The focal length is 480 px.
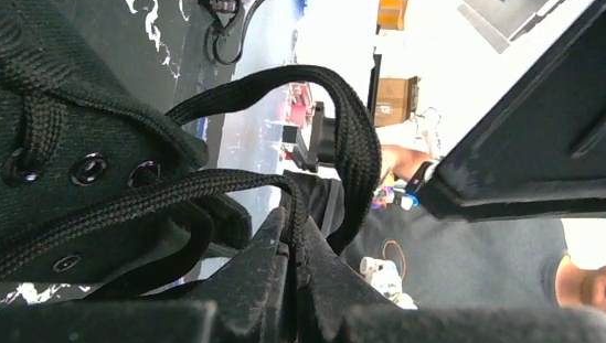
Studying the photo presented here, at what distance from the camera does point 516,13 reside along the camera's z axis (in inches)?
30.13

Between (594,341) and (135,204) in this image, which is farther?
(135,204)

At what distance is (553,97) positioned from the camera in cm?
12.9

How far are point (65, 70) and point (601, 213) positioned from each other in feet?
0.532

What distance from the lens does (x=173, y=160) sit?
0.131m

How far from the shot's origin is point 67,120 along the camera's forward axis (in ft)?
0.326

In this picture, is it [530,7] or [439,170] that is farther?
[530,7]

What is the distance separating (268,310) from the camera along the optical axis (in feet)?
0.230

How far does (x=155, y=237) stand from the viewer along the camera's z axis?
0.149 m

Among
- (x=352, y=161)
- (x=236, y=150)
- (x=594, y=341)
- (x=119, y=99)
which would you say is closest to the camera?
(x=594, y=341)

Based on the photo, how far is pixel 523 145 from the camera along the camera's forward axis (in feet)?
0.423

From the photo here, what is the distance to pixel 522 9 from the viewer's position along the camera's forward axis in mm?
749

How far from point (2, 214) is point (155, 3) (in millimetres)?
186

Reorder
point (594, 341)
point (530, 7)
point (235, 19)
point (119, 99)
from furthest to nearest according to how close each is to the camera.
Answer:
point (530, 7)
point (235, 19)
point (119, 99)
point (594, 341)

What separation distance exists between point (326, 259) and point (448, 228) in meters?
0.972

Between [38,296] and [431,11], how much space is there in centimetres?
274.0

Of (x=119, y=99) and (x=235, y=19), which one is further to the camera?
(x=235, y=19)

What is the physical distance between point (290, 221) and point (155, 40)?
0.582ft

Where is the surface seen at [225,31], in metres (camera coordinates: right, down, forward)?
(-0.059, -0.107, 0.359)

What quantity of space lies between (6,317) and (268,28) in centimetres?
56.3

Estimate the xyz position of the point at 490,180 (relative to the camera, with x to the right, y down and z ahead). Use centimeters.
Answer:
(5.0, 0.2, 12.9)

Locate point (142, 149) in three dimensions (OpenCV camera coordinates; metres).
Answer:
(-0.040, -0.006, 0.120)

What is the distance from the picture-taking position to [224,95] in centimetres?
13.1
